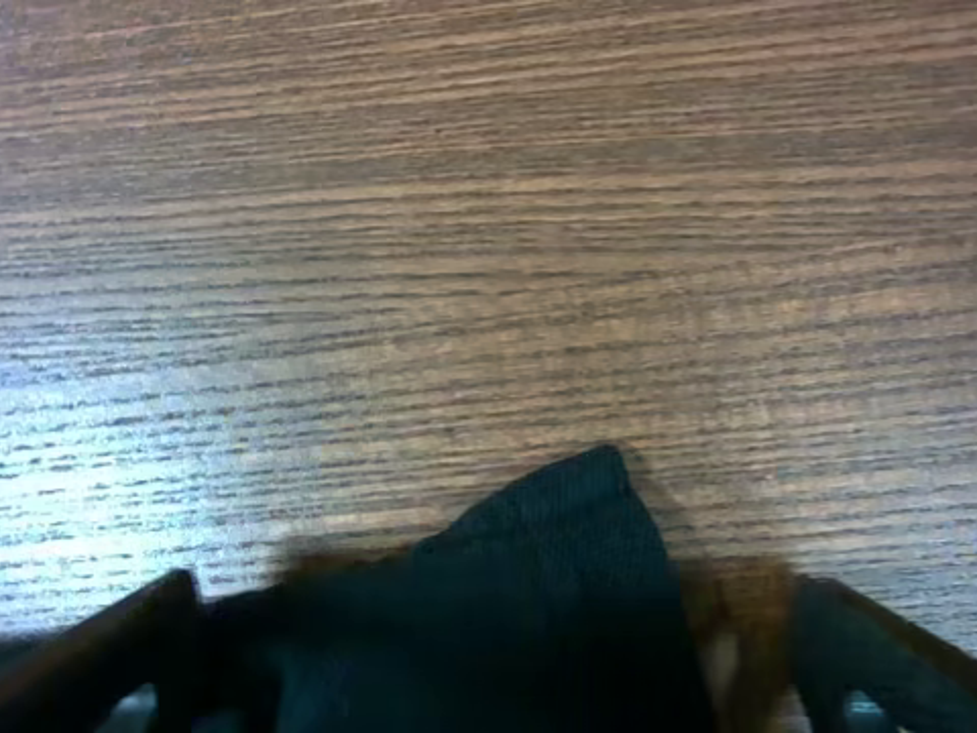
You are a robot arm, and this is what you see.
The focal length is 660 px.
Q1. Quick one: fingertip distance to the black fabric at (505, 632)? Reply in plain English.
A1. Straight-line range from the fingertips to the black fabric at (505, 632): 0.008 meters.

